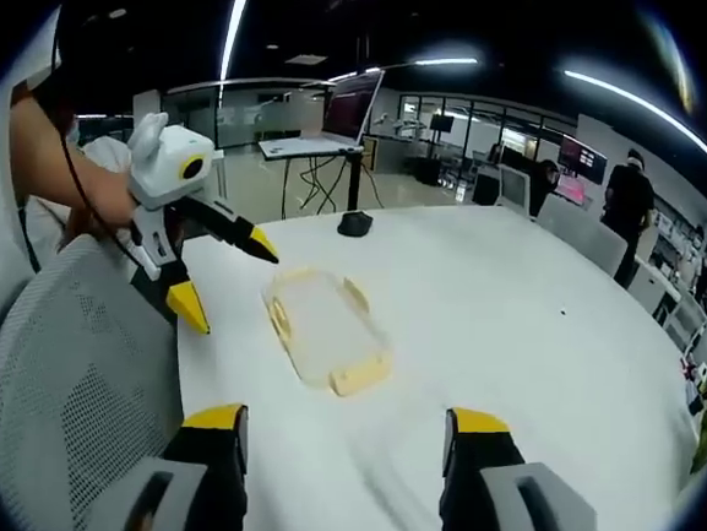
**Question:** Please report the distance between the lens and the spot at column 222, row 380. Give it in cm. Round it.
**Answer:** 21 centimeters

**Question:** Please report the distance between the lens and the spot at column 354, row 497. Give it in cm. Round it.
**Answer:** 14 centimeters

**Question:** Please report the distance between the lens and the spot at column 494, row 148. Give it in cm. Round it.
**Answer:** 372 centimeters

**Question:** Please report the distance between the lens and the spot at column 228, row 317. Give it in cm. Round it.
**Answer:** 29 centimeters

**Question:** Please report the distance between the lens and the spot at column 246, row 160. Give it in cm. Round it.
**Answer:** 421 centimeters

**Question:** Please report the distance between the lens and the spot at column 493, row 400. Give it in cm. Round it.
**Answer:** 22 centimeters

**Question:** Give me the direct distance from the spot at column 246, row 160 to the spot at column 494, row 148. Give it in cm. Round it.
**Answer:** 444 centimeters

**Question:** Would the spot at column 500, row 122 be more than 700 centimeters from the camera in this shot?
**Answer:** Nope

